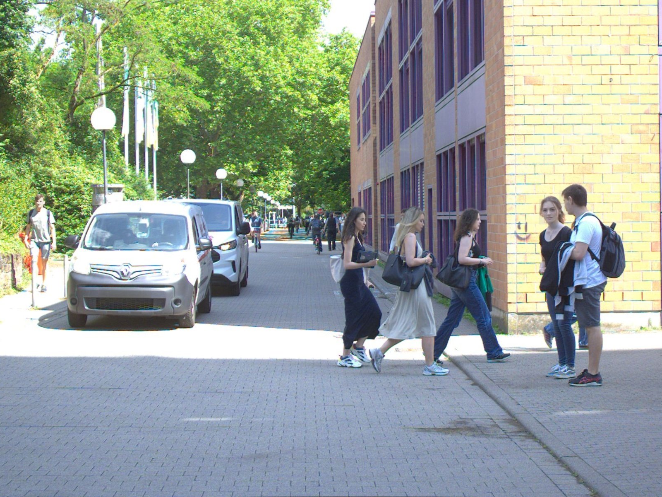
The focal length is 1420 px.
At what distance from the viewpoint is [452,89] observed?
91.5ft

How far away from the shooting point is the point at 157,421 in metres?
10.7

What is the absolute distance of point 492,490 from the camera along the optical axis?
26.7 feet

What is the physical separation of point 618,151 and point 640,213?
32.9 inches

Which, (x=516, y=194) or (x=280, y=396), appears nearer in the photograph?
(x=280, y=396)

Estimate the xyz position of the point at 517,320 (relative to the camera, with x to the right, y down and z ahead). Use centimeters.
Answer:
(242, 93, 1842)

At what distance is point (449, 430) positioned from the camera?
10.6 metres

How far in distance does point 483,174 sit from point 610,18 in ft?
19.2

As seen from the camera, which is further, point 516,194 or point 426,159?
point 426,159

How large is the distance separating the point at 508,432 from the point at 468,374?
3852 mm

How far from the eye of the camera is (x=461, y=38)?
91.5 feet

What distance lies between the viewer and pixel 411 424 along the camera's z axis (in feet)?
35.4

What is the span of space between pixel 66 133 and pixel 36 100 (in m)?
1.69

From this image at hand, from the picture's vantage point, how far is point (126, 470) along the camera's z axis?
28.1ft

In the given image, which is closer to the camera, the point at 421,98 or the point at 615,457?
the point at 615,457

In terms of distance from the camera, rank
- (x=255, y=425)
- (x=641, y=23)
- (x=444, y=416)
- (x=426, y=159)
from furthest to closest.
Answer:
(x=426, y=159), (x=641, y=23), (x=444, y=416), (x=255, y=425)

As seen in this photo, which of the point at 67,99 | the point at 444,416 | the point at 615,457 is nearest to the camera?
the point at 615,457

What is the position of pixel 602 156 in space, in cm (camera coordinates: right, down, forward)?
(348, -117, 1814)

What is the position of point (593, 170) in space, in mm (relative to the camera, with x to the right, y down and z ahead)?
(3367, -991, 18121)

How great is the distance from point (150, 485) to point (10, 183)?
898 inches

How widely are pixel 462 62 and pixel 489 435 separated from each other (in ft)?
60.4

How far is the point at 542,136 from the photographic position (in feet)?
59.3

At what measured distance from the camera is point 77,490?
799 cm
